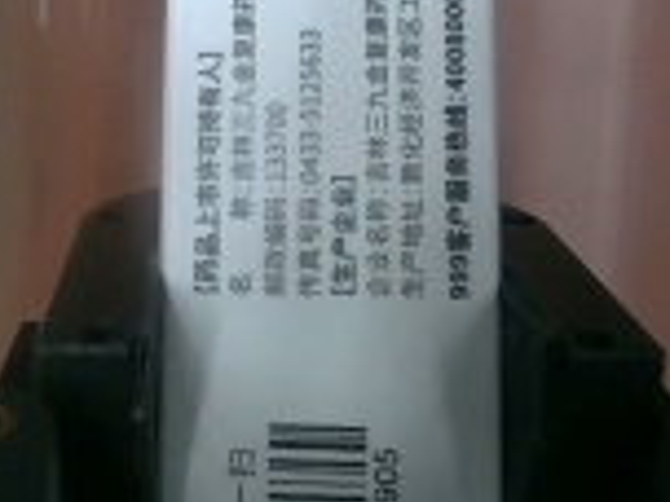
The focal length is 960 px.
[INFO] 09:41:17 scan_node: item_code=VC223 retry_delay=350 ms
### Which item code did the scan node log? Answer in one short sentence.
The scan node logged item code VC223.

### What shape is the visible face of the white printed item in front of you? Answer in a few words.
A long rectangle

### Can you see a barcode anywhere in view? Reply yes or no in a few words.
Yes, there is one.

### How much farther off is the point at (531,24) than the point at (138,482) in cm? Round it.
approx. 19 cm

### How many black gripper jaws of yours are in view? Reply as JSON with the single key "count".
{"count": 2}

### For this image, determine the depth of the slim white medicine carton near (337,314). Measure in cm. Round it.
approx. 8 cm

